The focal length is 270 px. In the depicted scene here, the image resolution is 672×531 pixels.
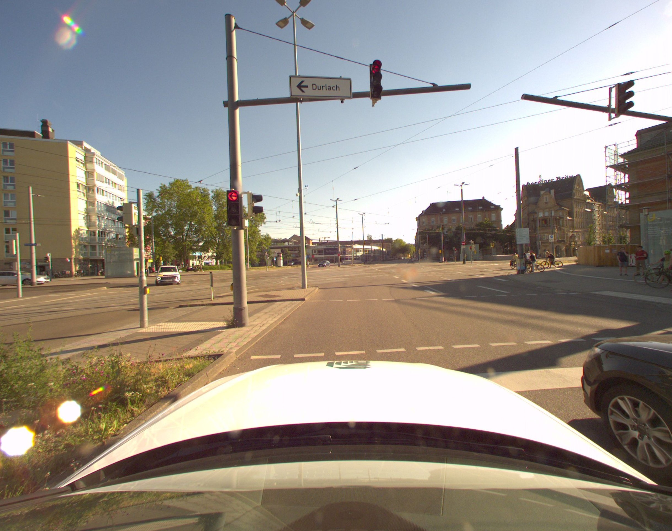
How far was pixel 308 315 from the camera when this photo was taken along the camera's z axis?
7492 mm

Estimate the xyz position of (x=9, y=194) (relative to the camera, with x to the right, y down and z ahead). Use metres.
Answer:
(-52.26, -11.30, 44.60)

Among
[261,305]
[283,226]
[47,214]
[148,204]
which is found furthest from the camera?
[148,204]

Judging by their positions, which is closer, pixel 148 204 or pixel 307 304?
pixel 307 304

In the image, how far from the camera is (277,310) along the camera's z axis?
8.31m

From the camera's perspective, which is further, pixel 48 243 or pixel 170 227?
pixel 170 227

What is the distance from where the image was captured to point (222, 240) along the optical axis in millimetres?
67221

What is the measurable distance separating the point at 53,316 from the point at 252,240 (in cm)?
6989

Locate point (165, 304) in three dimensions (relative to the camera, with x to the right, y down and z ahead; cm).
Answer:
(-677, 153, 1093)

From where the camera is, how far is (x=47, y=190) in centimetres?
4570

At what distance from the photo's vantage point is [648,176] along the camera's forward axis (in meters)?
24.3

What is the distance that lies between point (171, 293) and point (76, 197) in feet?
167

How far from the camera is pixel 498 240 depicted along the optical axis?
74.8 m

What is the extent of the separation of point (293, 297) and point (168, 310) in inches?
170

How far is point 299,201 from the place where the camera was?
45.0 feet

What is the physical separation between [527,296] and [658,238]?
1780 centimetres

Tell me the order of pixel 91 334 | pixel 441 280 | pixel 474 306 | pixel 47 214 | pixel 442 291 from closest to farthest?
1. pixel 91 334
2. pixel 474 306
3. pixel 442 291
4. pixel 441 280
5. pixel 47 214

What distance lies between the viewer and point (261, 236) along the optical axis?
75.1 m

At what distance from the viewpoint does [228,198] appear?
19.9ft

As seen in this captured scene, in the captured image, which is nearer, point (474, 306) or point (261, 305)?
point (474, 306)

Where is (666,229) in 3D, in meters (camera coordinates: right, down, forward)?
(23.36, -2.54, 18.03)

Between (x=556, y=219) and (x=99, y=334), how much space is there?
10011 centimetres

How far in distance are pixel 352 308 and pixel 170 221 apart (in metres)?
63.4
